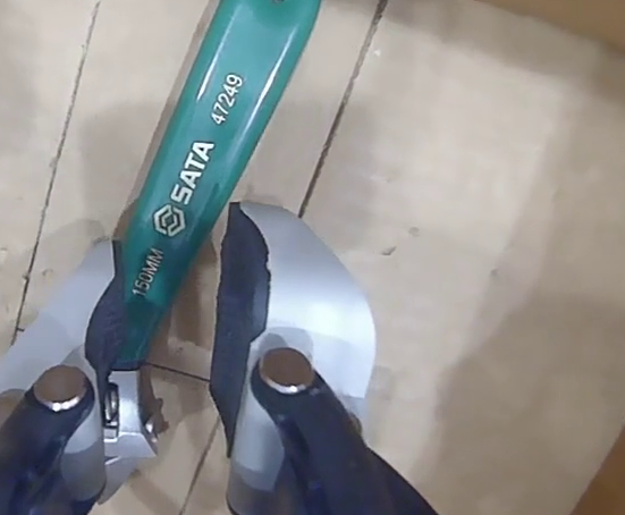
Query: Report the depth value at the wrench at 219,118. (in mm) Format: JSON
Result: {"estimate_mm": 119}
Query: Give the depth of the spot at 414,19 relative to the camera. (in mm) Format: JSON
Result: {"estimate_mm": 130}
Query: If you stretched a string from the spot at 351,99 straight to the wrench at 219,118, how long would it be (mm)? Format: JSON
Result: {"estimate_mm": 32}
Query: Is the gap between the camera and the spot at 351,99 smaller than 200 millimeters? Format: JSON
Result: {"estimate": true}
